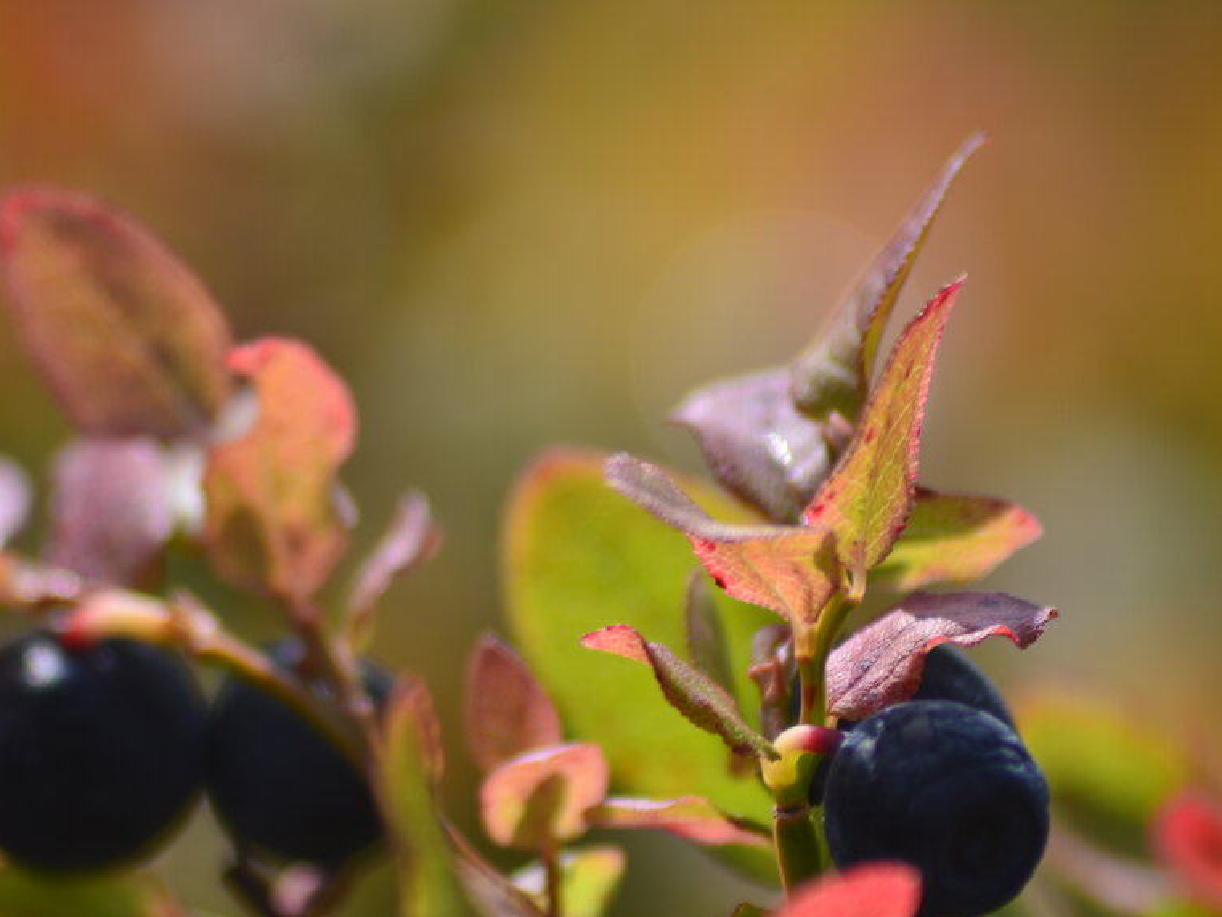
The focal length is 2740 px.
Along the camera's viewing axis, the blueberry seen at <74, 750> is 9 cm out.
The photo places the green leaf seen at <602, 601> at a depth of 8 cm.
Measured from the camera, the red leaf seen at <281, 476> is 8 cm away.
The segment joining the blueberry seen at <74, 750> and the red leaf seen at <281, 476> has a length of 1 cm.
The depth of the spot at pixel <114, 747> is 9 cm.
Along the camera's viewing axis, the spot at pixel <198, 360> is 9 cm out.
